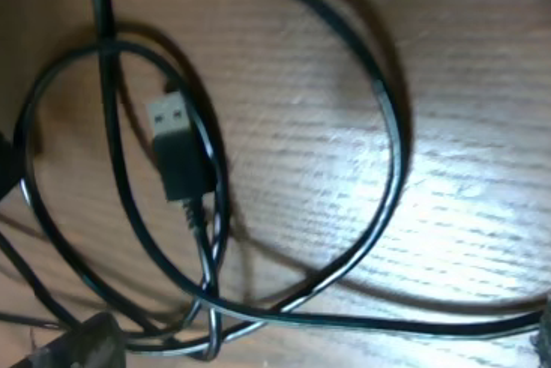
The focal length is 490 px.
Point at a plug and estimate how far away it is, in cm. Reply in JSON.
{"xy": [188, 174], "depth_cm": 15.7}
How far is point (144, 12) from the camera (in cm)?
14.7
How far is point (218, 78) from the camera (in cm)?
14.6
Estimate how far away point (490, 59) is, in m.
0.115
